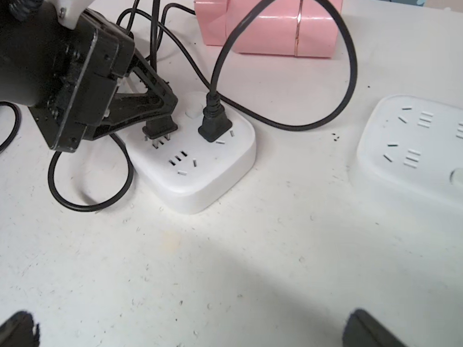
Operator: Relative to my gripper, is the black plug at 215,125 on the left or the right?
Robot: right
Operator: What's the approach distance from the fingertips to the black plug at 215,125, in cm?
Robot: 17.9 centimeters
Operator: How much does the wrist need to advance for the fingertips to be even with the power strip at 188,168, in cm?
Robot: 15.7 centimeters
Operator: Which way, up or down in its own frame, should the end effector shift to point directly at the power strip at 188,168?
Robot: down
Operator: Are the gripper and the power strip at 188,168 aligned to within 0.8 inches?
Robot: no
